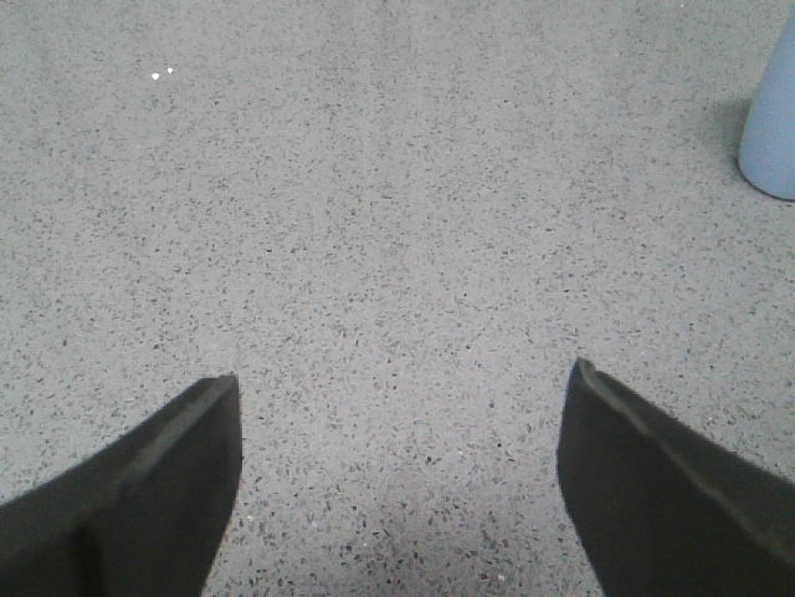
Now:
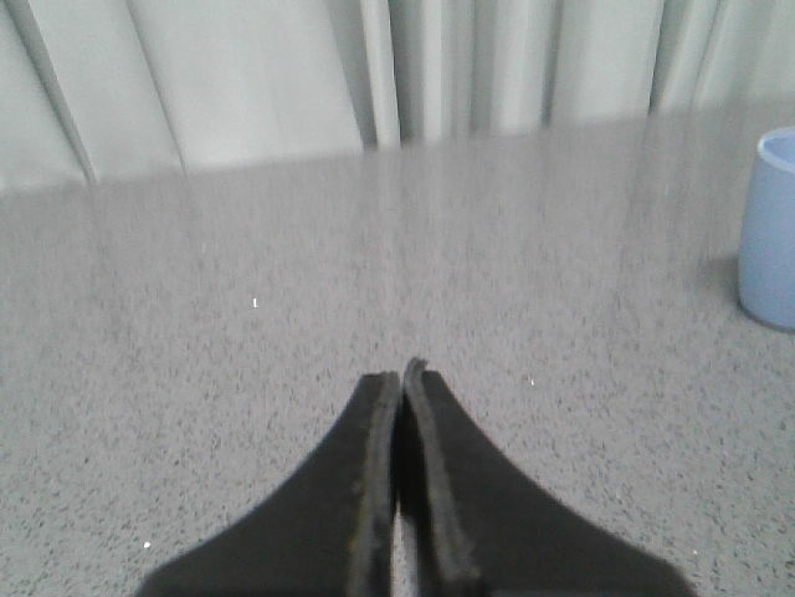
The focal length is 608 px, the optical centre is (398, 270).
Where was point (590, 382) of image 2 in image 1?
[571, 258]
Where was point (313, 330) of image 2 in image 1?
[286, 190]
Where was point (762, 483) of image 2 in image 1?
[722, 372]
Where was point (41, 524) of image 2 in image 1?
[31, 411]
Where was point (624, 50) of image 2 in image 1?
out of view
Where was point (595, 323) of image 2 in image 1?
[584, 186]
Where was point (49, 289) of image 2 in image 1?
out of view
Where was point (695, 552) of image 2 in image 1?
hidden
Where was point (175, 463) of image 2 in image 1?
[156, 346]
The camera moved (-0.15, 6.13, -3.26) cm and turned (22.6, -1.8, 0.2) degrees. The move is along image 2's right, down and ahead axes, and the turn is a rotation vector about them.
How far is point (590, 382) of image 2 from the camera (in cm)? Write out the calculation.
Same point in image 1: (571, 258)
Lens distortion: small
Without the rotation = (571, 258) rotated by (-22.6, 1.8, -0.2) degrees = (606, 510)
Shift in y = 510 − 382 = 128 px
Pixels from centre = 510 − 270 = 240 px
Depth = (focal length × move down − pixels from centre × move ahead) / shift = (608 × 6.13 − 240 × (-3.26)) / 128 = (3727.04 − (-782.4)) / 128 = 4509.44 / 128 = 35.2 cm
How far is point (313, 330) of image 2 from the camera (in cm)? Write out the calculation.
Same point in image 1: (286, 190)
Lens distortion: small
Without the rotation = (286, 190) rotated by (-22.6, 1.8, -0.2) degrees = (303, 434)
Shift in y = 434 − 330 = 104 px
Pixels from centre = 434 − 270 = 164 px
Depth = (focal length × move down − pixels from centre × move ahead) / shift = (608 × 6.13 − 164 × (-3.26)) / 104 = (3727.04 − (-534.64)) / 104 = 4261.68 / 104 = 41.0 cm
